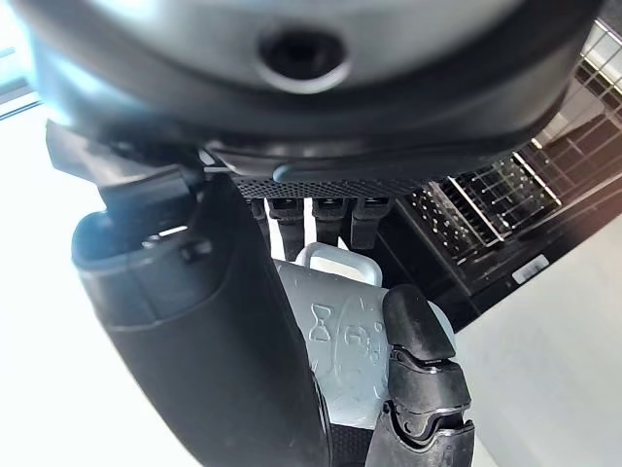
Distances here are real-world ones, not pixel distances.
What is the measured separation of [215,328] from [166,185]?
28 mm

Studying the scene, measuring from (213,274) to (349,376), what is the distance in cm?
7.9

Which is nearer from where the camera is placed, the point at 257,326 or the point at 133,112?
the point at 133,112

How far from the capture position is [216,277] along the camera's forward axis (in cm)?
5.5

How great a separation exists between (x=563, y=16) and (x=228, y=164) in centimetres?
5.5

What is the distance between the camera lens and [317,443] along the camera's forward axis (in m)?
0.09

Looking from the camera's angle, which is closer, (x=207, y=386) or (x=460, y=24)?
(x=460, y=24)

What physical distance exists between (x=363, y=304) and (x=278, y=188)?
0.06 metres

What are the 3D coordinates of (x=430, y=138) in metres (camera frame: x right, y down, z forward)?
(0.021, -0.018, 0.050)

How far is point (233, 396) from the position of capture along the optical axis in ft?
0.21

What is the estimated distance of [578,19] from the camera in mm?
40

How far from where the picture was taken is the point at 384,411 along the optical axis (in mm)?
112

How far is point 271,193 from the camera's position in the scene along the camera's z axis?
0.10m

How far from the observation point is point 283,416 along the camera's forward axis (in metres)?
0.08

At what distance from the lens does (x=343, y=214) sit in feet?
0.47

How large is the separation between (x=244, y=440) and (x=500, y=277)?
39.7cm

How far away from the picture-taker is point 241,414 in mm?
68

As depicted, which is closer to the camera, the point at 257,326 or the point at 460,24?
the point at 460,24

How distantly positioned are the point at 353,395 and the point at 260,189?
0.08 metres

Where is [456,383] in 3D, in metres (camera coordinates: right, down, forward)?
(0.054, 0.051, 0.109)

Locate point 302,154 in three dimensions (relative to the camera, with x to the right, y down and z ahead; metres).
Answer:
(-0.001, -0.016, 0.051)
